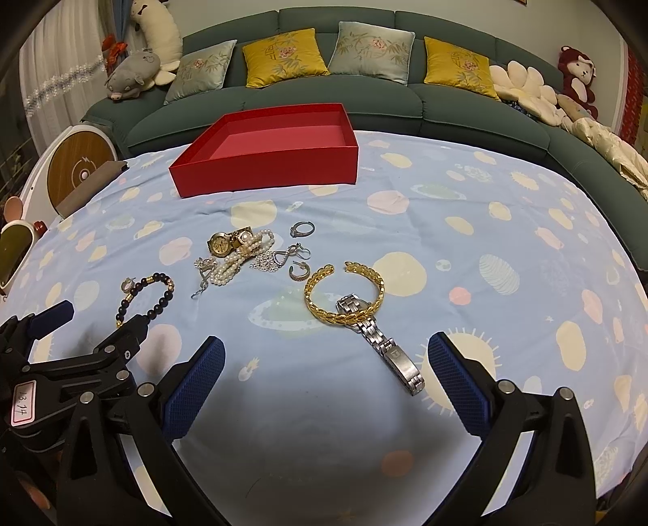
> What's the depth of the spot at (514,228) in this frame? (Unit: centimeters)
23.4 centimeters
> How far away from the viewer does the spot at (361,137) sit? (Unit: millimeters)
394 millimeters
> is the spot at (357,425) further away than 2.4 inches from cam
Yes
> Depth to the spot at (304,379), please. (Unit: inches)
5.7 inches
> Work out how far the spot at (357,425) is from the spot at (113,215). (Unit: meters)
0.435 meters
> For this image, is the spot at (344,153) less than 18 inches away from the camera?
Yes
